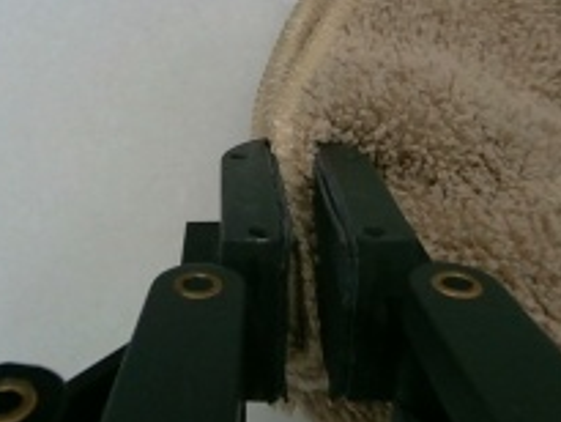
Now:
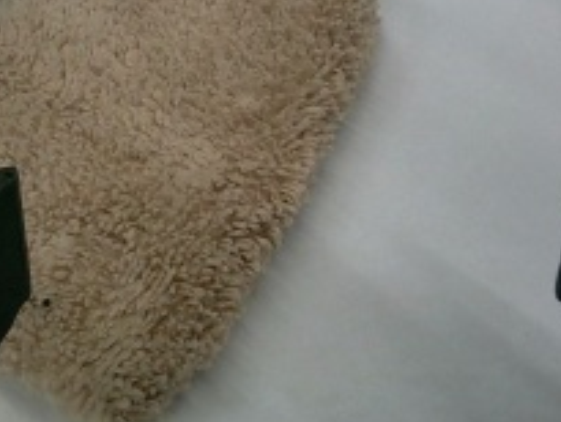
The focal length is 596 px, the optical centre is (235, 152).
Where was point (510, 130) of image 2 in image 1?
out of view
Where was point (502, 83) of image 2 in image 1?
out of view
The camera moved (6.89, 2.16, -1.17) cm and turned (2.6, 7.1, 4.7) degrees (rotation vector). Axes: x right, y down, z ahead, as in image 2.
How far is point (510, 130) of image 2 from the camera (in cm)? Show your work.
Match in image 1: out of view, so can't triangulate
Depth: about 14.6 cm
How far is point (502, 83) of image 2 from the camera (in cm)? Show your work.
Match in image 1: out of view, so can't triangulate
Depth: about 15.4 cm
